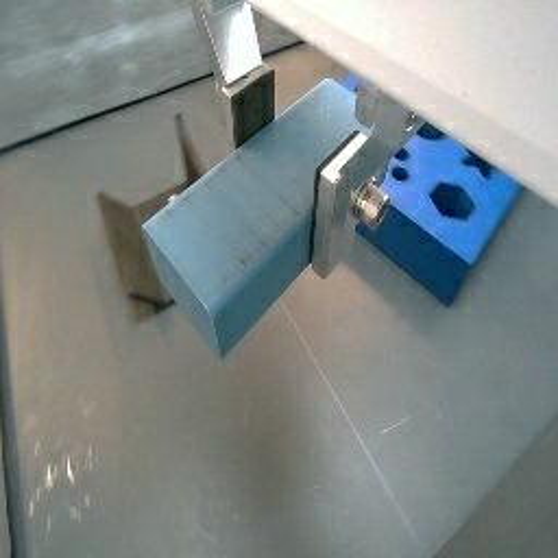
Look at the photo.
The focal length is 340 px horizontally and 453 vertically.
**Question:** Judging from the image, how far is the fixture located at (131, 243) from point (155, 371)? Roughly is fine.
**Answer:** Approximately 0.11 m

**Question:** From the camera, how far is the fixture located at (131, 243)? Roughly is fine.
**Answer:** Approximately 0.35 m

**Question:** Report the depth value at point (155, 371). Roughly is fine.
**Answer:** Approximately 0.31 m

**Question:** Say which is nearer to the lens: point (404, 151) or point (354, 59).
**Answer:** Point (354, 59)

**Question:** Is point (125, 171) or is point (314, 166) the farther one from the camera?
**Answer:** Point (125, 171)

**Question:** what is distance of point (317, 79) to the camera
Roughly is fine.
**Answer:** Approximately 0.55 m

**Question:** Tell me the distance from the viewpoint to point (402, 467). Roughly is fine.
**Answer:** Approximately 0.27 m

